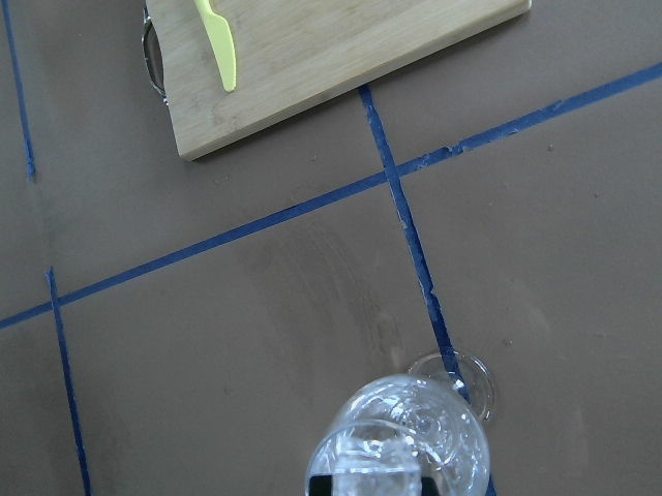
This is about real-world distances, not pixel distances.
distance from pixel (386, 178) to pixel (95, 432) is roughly 40 cm
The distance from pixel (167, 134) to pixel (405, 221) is 26 cm.
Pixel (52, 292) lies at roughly 53 cm from the camera.
